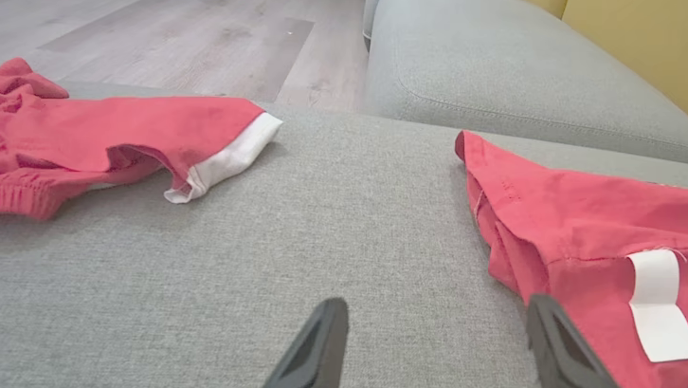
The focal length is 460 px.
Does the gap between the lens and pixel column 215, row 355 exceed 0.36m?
No
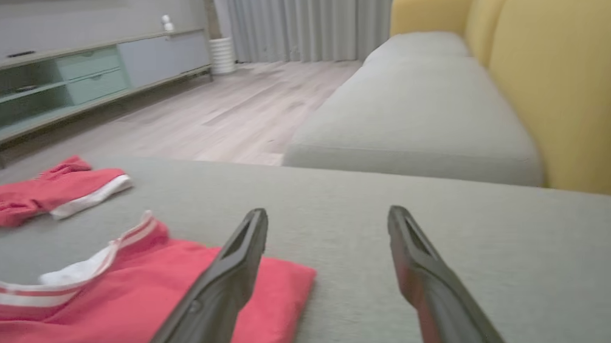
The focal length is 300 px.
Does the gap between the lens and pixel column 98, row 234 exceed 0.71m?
No
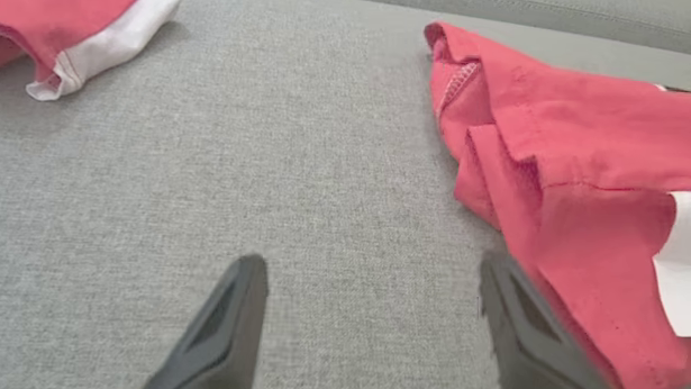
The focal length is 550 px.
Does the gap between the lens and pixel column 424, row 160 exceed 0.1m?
Yes
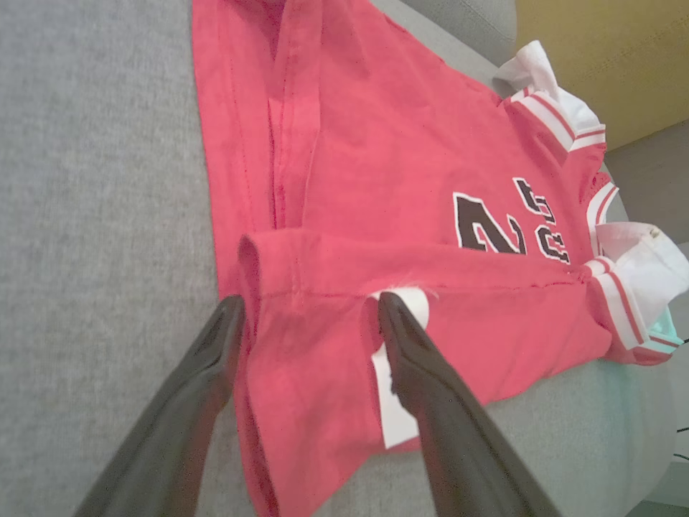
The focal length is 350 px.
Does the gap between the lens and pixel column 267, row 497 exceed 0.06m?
Yes
